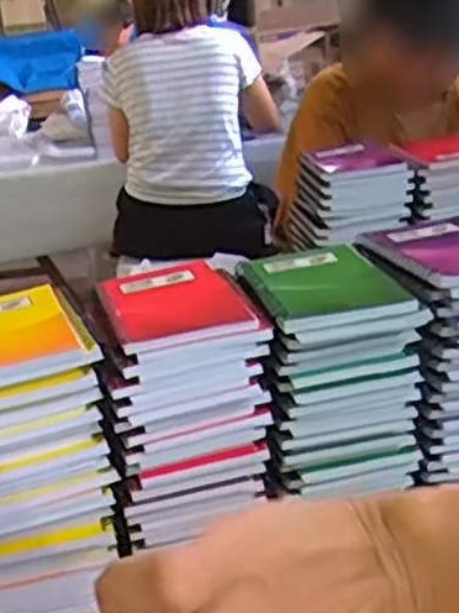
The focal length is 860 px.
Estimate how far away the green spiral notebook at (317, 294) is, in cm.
55.9
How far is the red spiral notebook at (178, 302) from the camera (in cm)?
55.4
